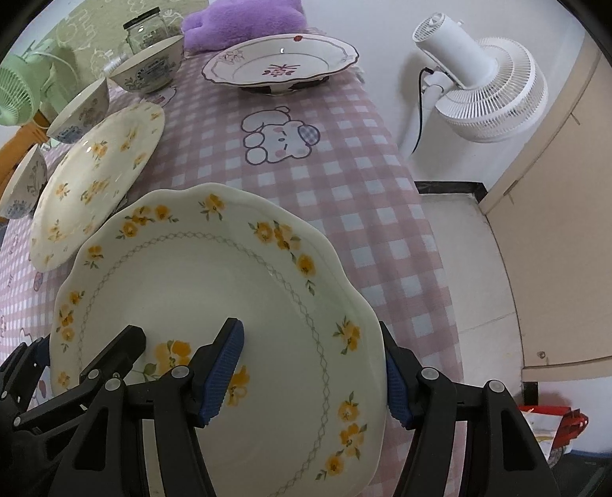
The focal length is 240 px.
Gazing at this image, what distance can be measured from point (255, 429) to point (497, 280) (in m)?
1.164

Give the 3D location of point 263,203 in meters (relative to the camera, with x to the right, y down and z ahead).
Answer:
(-0.021, -0.023, 0.120)

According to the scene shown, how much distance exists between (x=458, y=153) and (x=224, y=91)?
894mm

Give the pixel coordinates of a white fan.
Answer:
(484, 79)

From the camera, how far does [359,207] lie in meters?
0.156

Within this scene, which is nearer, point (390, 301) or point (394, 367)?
point (394, 367)

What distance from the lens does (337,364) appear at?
9.5 cm

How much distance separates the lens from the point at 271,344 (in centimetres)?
11.2

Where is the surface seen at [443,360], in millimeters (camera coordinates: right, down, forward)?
(80, 63, 114)

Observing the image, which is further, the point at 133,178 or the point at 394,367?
the point at 133,178

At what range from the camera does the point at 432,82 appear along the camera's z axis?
1.144 feet

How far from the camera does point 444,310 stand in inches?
4.95

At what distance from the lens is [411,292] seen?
13.1 cm

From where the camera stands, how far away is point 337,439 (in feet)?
0.257

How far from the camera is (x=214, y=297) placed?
126 mm

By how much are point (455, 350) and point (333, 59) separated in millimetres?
313

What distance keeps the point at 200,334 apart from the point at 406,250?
0.130 metres

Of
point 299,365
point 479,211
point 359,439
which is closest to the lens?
point 359,439
